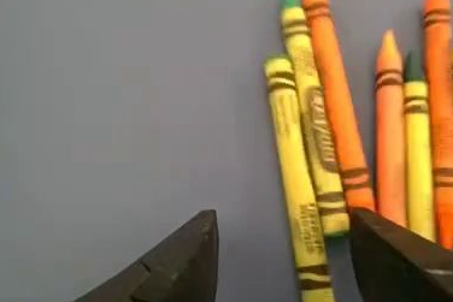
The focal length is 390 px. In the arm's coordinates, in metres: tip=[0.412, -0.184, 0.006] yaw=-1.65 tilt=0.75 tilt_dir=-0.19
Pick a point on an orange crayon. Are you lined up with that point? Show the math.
Orange crayon: pixel (360, 197)
Spot straight below the gripper: (279, 235)
Error right in the image ≈ 0.022 m
Error up in the image ≈ 0.010 m
Image right, in the arm's axes = (cos(yaw), sin(yaw)) = (cos(-1.65), sin(-1.65)) = (-0.079, -0.997)
Image up, in the arm's axes = (-sin(yaw), cos(yaw)) = (0.997, -0.079)
Move = error right × image right + error up × image up = 0.022 × (-0.079, -0.997) + 0.010 × (0.997, -0.079) = (0.008, -0.023) m
New position = tip + move = (0.412, -0.184) + (0.008, -0.023) = (0.420, -0.207) m
Length of the move = √(0.008² + (-0.023)²) = 0.024 m
Lined up (within 0.02 m)? 0.024 ≥ 0.02, so no
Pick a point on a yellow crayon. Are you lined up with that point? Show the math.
Yellow crayon: pixel (321, 147)
Spot straight below the gripper: (279, 235)
Error right in the image ≈ 0.011 m
Error up in the image ≈ 0.024 m
Image right, in the arm's axes = (cos(yaw), sin(yaw)) = (cos(-1.65), sin(-1.65)) = (-0.079, -0.997)
Image up, in the arm's axes = (-sin(yaw), cos(yaw)) = (0.997, -0.079)
Move = error right × image right + error up × image up = 0.011 × (-0.079, -0.997) + 0.024 × (0.997, -0.079) = (0.023, -0.013) m
New position = tip + move = (0.412, -0.184) + (0.023, -0.013) = (0.435, -0.197) m
Length of the move = √(0.023² + (-0.013)²) = 0.026 m
Lined up (within 0.02 m)? 0.026 ≥ 0.02, so no
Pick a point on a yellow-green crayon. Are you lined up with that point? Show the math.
Yellow-green crayon: pixel (315, 280)
Spot straight below the gripper: (279, 235)
Error right in the image ≈ 0.008 m
Error up in the image ≈ -0.013 m
Image right, in the arm's axes = (cos(yaw), sin(yaw)) = (cos(-1.65), sin(-1.65)) = (-0.079, -0.997)
Image up, in the arm's axes = (-sin(yaw), cos(yaw)) = (0.997, -0.079)
Move = error right × image right + error up × image up = 0.008 × (-0.079, -0.997) + (-0.013) × (0.997, -0.079) = (-0.014, -0.007) m
New position = tip + move = (0.412, -0.184) + (-0.014, -0.007) = (0.398, -0.191) m
Length of the move = √((-0.014)² + (-0.007)²) = 0.016 m
Lined up (within 0.02 m)? 0.016 < 0.02, so yes
